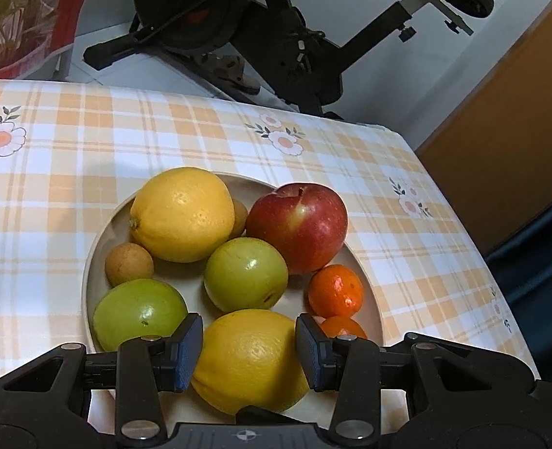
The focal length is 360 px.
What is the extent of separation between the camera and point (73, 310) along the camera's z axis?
0.571 ft

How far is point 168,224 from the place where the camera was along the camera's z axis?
0.185 m

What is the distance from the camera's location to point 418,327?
302mm

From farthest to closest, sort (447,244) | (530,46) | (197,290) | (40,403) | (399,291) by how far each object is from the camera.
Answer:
(530,46) > (447,244) > (399,291) > (197,290) > (40,403)

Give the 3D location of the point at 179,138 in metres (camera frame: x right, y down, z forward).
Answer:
(-0.082, -0.074, 0.298)

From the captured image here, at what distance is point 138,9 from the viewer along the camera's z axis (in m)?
1.092

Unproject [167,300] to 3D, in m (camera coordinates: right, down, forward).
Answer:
(-0.050, 0.035, 0.160)

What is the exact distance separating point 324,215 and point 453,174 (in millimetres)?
658

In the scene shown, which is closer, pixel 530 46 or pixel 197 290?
pixel 197 290

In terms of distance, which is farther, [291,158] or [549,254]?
[549,254]

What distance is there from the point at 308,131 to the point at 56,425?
39.2 cm

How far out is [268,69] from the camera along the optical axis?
1.121 metres

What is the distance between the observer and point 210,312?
211 mm

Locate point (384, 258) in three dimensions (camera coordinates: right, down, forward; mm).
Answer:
(103, 32, 334)

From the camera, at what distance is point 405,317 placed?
0.301 m

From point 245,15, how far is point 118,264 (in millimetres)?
1104

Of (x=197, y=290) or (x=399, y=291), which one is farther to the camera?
(x=399, y=291)

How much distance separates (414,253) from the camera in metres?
0.365

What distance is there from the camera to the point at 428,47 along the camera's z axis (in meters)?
1.090

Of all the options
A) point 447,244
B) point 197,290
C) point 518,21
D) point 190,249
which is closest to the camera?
point 190,249

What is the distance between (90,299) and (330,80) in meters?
1.046

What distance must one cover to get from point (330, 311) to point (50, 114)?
0.861 feet

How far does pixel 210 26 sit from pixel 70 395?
1228 mm
